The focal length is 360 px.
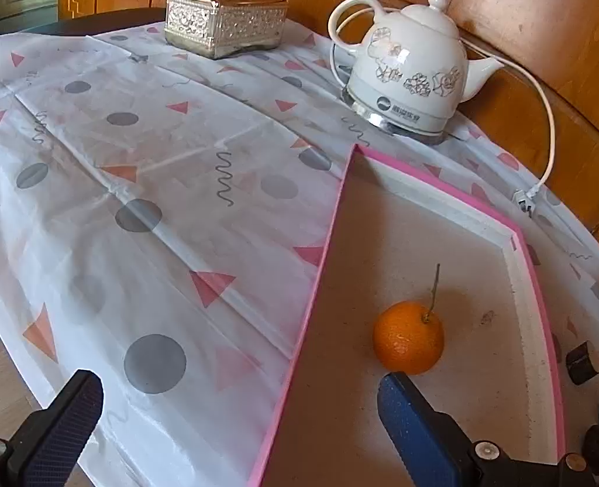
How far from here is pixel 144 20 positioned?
557mm

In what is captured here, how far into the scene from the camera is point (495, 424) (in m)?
0.185

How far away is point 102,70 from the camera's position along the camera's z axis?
1.191 feet

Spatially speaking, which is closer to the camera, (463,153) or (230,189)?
(230,189)

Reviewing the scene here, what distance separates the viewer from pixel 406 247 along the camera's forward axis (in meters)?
0.270

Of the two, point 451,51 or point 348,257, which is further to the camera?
point 451,51

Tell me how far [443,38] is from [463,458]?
44.1cm

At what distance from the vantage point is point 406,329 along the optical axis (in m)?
0.175

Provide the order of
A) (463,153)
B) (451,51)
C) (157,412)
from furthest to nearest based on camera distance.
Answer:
(463,153), (451,51), (157,412)

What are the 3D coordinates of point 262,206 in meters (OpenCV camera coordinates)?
(-0.027, -0.027, 0.259)

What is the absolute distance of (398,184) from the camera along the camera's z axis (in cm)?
31.6

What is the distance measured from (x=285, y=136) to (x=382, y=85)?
6.50 inches

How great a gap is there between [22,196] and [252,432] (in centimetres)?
22.1

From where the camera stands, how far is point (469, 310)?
0.808 feet

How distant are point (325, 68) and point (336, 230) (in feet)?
1.252

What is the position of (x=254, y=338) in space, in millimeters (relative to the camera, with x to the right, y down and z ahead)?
(-23, 49, 181)

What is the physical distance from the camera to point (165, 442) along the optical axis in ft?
0.450
